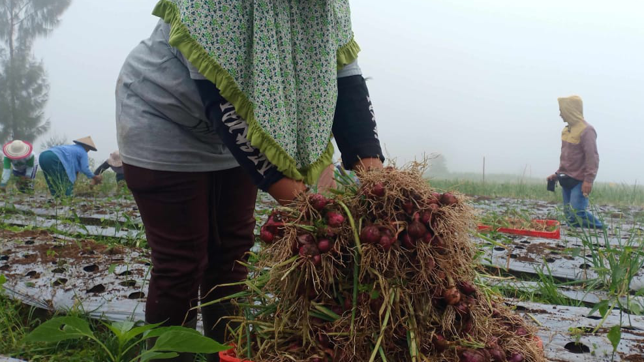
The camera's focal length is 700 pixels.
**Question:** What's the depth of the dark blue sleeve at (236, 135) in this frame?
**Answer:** 2158 millimetres.

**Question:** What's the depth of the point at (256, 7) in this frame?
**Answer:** 2196 millimetres.

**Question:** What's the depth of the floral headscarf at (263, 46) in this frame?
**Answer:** 2196 millimetres.

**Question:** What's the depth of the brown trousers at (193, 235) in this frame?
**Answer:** 2388 millimetres.

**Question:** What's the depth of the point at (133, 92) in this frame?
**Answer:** 2397 millimetres.

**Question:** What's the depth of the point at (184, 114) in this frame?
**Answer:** 2361 millimetres.

